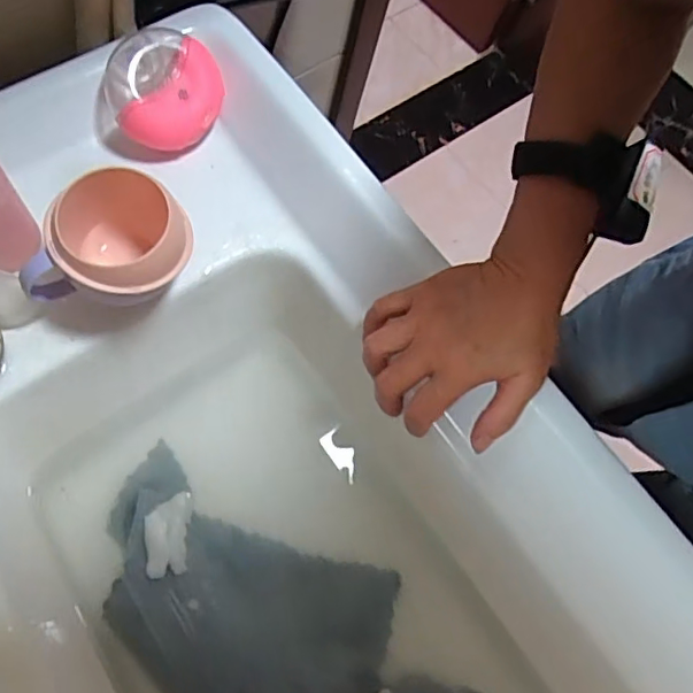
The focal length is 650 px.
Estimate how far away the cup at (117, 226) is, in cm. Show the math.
Endpoints: (31, 260), (189, 260)
Physical size: about 11.6 cm
Size in pixels = 189 - 31 = 158 px
Depth = focal length * physical size / size in pixels = 650 * 11.6 / 158 = 47.7 cm
